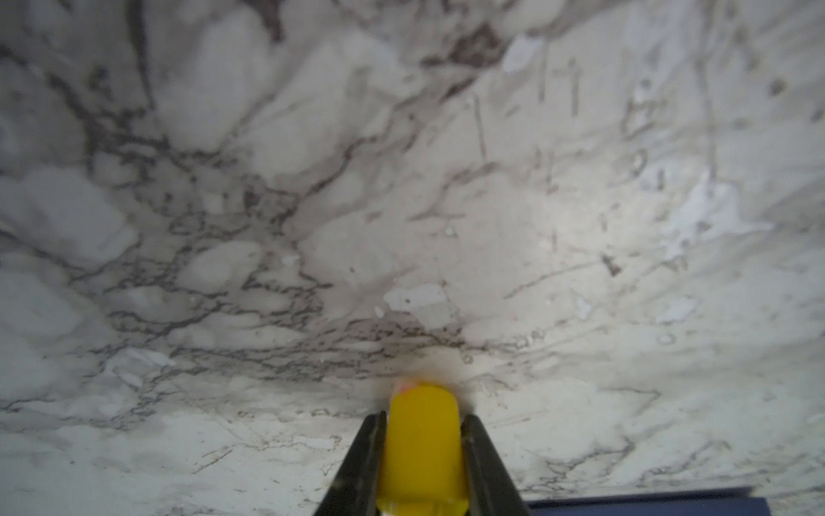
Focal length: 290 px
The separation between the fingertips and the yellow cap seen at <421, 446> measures 0.9 in.
